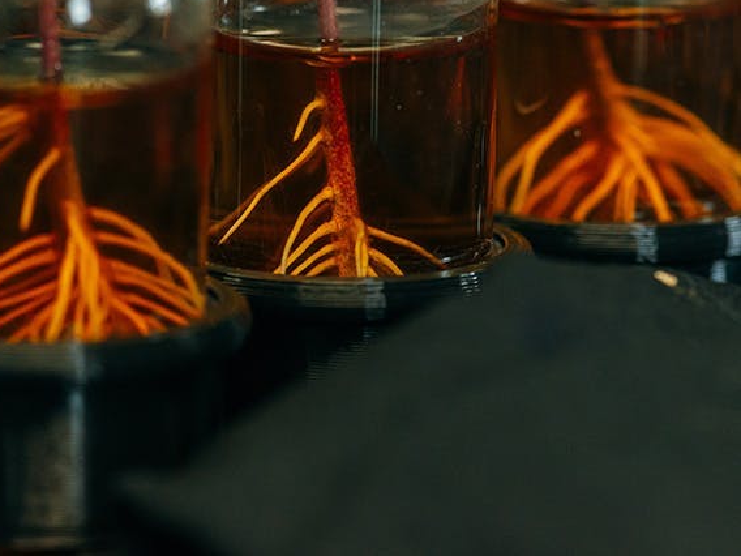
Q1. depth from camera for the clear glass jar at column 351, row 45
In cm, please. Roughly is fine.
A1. It's about 66 centimetres away.

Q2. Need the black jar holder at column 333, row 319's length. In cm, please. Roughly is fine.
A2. 7 centimetres, roughly.

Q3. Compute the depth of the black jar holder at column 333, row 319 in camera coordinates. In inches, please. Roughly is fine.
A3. It's roughly 26 inches from the lens.

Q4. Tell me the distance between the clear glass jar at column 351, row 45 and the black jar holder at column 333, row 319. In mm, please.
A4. Roughly 61 millimetres.

